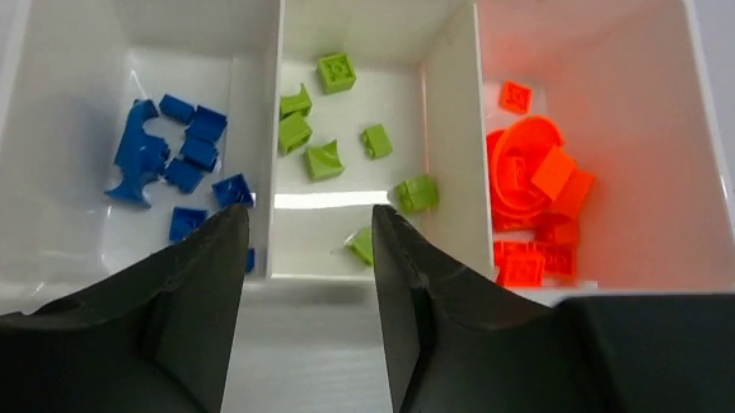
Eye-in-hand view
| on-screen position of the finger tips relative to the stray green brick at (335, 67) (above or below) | Below. |
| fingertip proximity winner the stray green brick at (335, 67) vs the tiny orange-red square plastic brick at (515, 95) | The stray green brick. |
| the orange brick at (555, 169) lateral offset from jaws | 111 mm right. |
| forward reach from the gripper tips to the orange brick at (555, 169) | 65 mm. |
